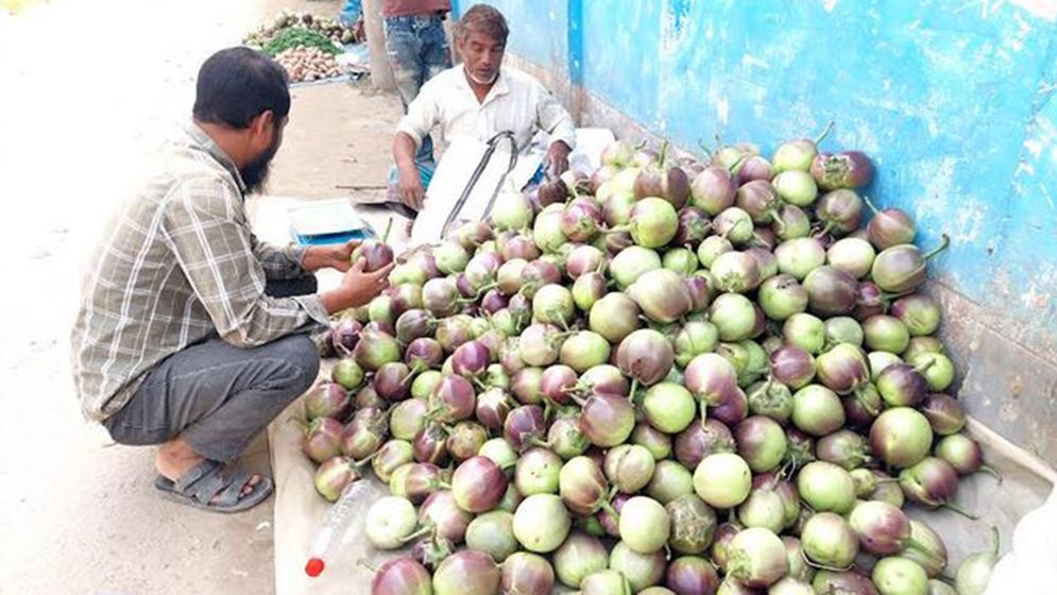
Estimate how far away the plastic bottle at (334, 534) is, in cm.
237.9
